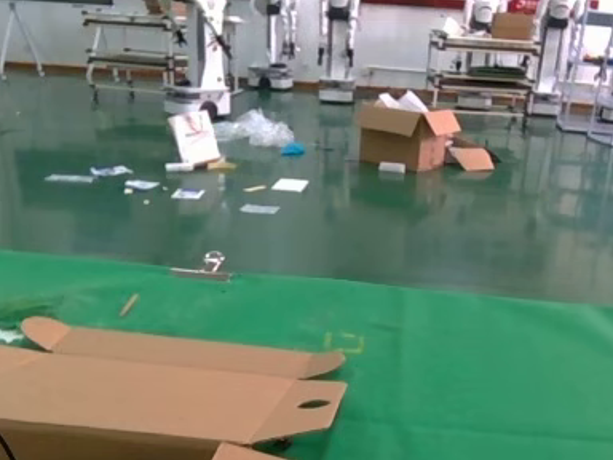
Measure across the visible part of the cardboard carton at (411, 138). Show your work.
Physical span ≈ 56.0 cm
Opposite edges: (361, 134), (445, 142)
Span in the image = √((445 - 361)² + (142 - 134)²) = 84 px
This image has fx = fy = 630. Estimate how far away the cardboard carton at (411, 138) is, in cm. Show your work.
Distance from the camera = focal length × physical span / span in the image = 630 × 56.0 / 84 = 420.0 cm
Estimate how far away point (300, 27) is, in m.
5.81
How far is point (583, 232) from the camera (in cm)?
324.9
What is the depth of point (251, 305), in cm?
69.3
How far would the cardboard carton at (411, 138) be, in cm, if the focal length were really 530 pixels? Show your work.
Distance from the camera = focal length × physical span / span in the image = 530 × 56.0 / 84 = 353.3 cm
